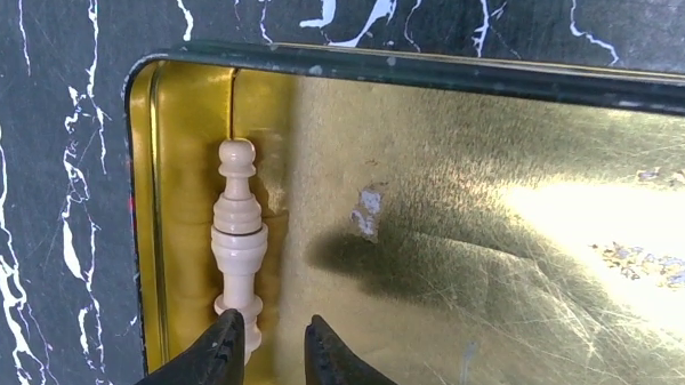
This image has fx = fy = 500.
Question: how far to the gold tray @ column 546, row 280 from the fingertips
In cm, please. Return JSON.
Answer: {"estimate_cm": 7.7}

